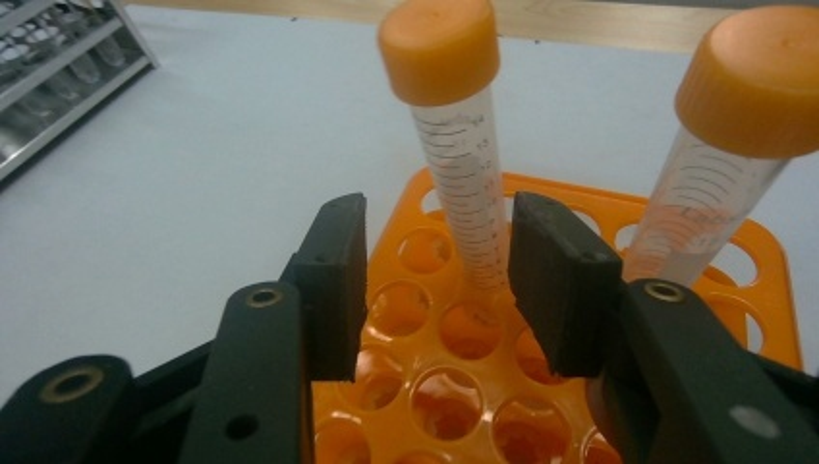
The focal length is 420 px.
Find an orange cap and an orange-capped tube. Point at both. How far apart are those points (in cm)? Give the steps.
Orange cap: at (435, 33), depth: about 6.9 cm
Orange-capped tube: at (748, 87), depth: about 5.5 cm
Difference in the image plane: about 4.3 cm
Depth difference = 6.9 - 5.5 = 1.4 cm
Total distance = sqrt(difference in the image plane^2 + depth difference^2) = sqrt(4.3^2 + 1.4^2) = 4.5 cm
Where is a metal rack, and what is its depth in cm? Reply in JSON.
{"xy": [29, 130], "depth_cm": 26.8}
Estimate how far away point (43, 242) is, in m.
0.234
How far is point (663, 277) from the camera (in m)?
0.088
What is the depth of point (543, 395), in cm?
11.0
